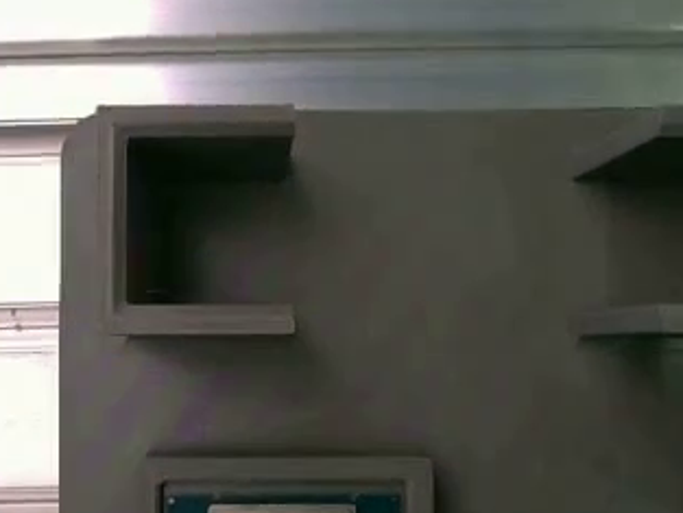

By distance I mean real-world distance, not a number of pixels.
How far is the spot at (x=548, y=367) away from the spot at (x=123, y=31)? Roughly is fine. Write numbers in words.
Twelve centimetres
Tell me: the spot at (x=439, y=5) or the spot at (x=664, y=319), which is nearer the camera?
The spot at (x=664, y=319)
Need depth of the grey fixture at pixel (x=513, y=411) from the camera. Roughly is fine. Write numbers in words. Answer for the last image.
Eighteen centimetres
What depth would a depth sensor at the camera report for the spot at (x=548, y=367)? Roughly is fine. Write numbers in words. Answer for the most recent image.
Nineteen centimetres
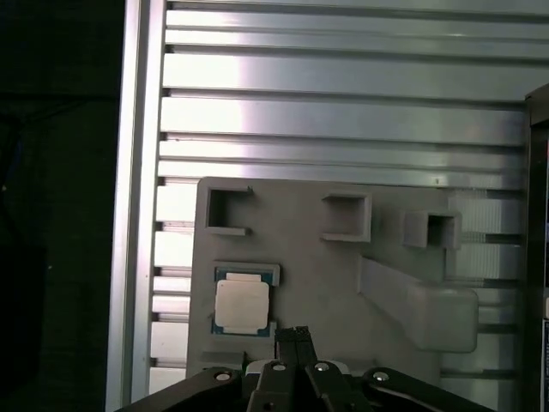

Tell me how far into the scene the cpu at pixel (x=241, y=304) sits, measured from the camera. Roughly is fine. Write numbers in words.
Twenty-eight centimetres
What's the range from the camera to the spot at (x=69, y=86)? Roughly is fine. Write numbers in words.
One hundred fifteen centimetres
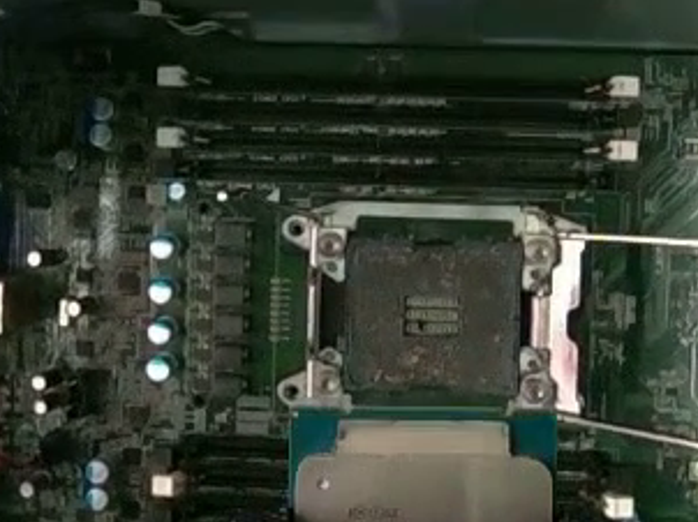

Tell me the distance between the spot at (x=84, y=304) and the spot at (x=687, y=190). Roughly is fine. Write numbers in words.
Twenty-one centimetres
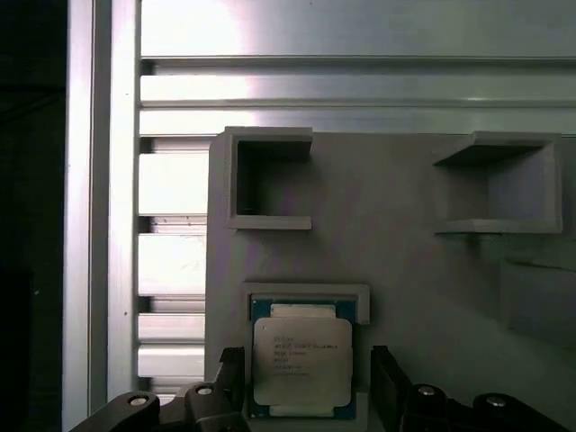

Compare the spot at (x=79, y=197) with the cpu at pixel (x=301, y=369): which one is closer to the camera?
The cpu at pixel (x=301, y=369)
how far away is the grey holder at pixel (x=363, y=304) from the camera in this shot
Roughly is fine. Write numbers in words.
Sixteen centimetres
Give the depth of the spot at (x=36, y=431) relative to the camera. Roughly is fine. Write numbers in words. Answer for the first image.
Eighteen centimetres
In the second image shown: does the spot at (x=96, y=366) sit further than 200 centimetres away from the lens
No
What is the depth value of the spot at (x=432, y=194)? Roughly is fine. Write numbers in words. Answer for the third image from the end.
Thirty centimetres
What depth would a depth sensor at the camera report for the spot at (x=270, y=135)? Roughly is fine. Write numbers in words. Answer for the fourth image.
Thirteen centimetres
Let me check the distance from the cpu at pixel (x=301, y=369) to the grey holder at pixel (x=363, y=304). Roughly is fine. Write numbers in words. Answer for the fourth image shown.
Four centimetres
